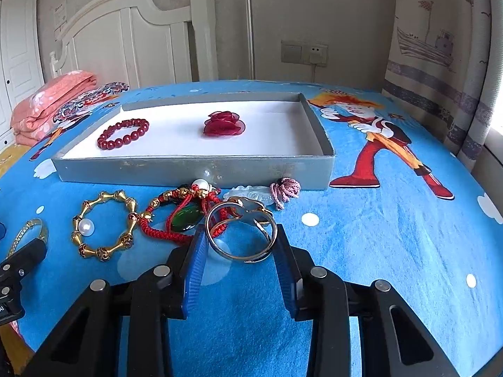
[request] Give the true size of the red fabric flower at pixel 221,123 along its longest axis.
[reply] approx. 5 centimeters
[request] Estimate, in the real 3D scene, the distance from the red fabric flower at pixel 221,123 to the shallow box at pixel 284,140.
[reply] approx. 7 centimeters
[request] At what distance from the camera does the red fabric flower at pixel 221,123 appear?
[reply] approx. 23 centimeters
